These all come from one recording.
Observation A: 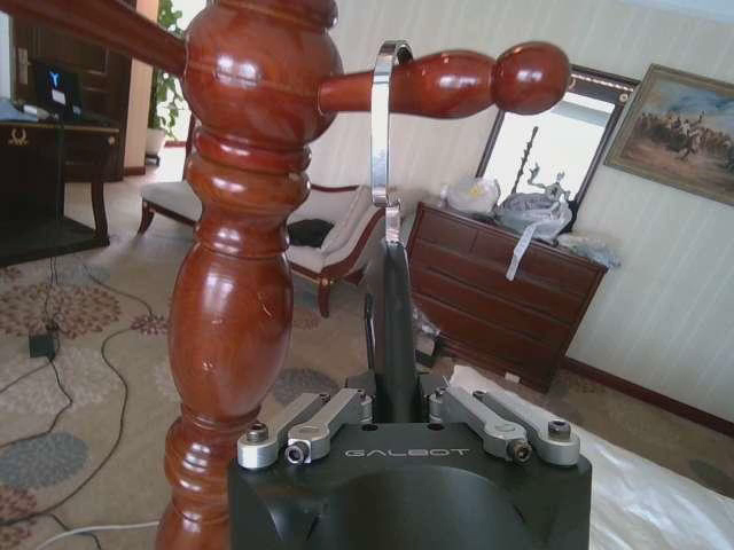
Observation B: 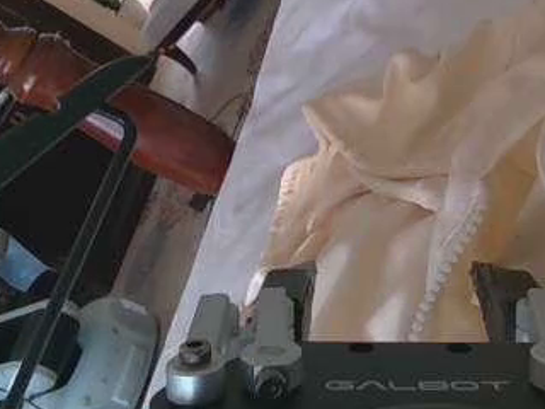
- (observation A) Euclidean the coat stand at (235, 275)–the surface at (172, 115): 5.4 meters
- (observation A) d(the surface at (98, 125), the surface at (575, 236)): 2.9 meters
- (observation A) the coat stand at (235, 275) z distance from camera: 0.3 meters
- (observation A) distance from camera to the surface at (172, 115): 4.9 meters
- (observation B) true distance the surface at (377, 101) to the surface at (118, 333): 2.1 meters
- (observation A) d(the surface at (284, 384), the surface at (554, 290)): 1.7 meters
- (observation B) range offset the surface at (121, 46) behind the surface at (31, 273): 2.2 meters
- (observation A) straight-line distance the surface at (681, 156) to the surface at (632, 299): 0.9 meters
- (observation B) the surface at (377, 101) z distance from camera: 0.4 meters
